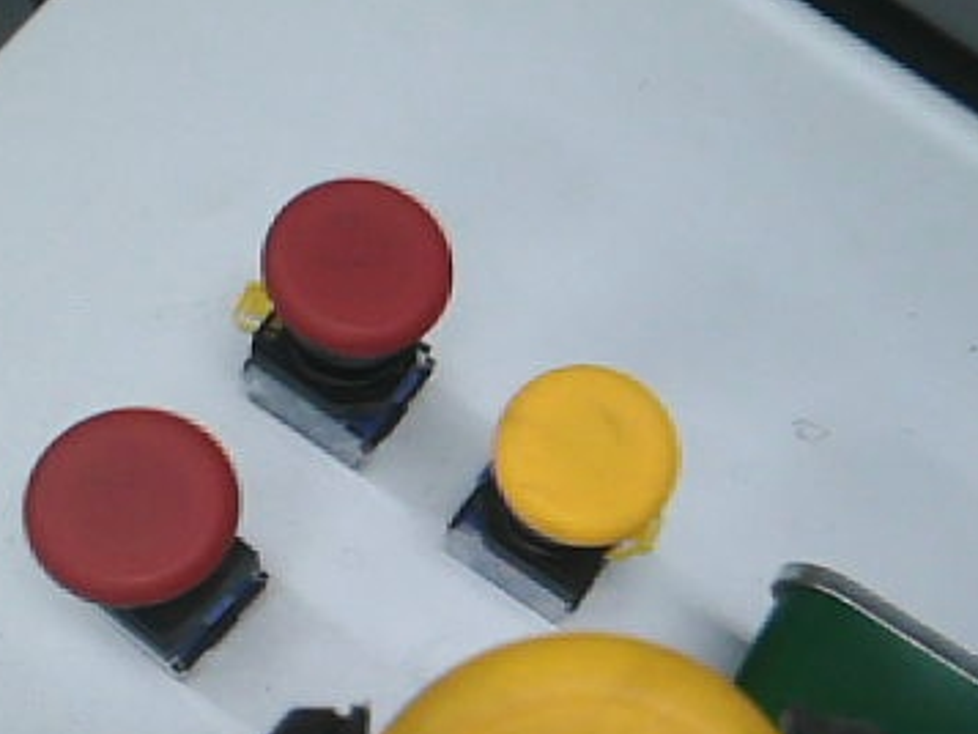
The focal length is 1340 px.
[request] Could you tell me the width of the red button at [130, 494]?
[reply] 3.7 cm
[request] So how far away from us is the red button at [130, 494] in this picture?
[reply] 24.8 cm
